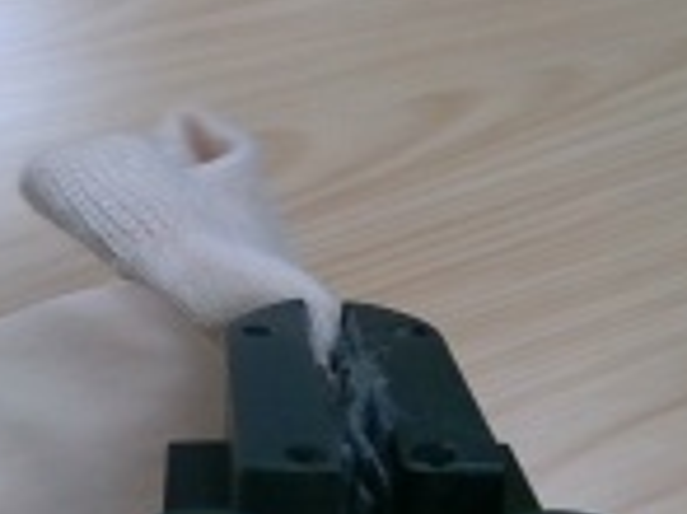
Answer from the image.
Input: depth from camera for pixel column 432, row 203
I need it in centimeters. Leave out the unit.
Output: 23.6
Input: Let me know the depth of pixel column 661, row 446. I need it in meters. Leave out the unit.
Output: 0.201
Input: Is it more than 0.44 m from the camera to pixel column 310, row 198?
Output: no
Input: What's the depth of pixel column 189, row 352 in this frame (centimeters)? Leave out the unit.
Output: 18.6
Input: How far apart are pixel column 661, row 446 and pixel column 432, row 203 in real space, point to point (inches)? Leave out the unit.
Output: 2.9
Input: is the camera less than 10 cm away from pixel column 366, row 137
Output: no
